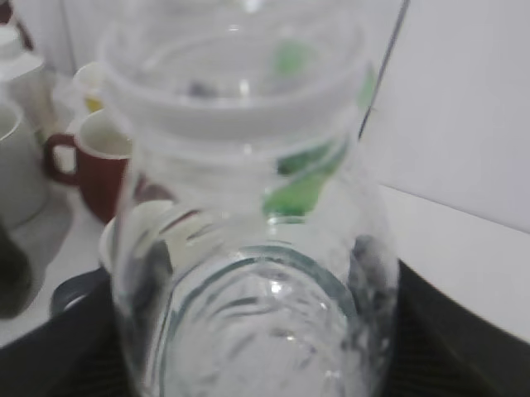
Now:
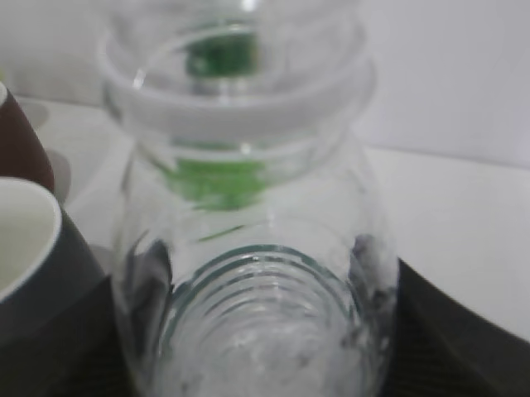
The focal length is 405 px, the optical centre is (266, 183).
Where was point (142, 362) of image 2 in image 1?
on the gripper
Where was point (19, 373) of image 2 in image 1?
on the gripper
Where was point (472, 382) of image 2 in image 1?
on the gripper
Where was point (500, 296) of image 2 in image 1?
hidden
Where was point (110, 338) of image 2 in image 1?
on the gripper
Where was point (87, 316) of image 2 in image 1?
on the gripper
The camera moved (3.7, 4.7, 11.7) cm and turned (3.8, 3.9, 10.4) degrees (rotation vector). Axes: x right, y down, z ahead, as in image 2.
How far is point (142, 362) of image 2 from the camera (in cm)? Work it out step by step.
In image 1: it moves with the camera, so can't triangulate
Depth by eye ≈ 9.7 cm
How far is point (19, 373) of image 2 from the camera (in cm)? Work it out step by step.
In image 1: it moves with the camera, so can't triangulate
Depth by eye ≈ 5.9 cm
